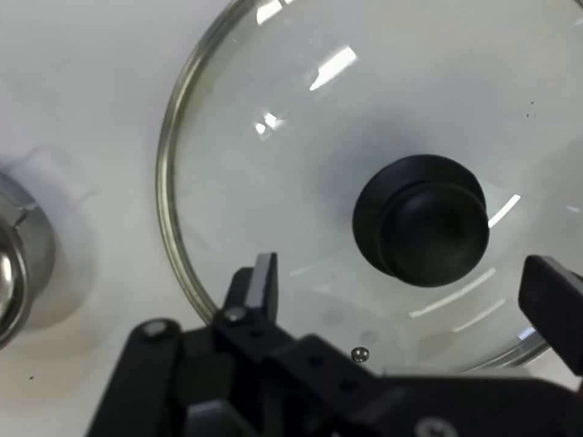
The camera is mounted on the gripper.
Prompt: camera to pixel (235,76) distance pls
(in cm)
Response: The camera is 22.0 centimetres from pixel (235,76).

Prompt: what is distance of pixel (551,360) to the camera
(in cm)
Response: Its depth is about 28.1 centimetres.

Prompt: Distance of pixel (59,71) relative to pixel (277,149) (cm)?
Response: I get 10.9 centimetres.

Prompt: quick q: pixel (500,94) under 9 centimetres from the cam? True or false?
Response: false

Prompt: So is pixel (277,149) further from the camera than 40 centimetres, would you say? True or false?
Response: false

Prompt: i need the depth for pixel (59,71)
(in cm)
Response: Roughly 21.8 centimetres from the viewpoint.

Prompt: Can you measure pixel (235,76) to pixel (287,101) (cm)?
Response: It's about 2.8 centimetres.

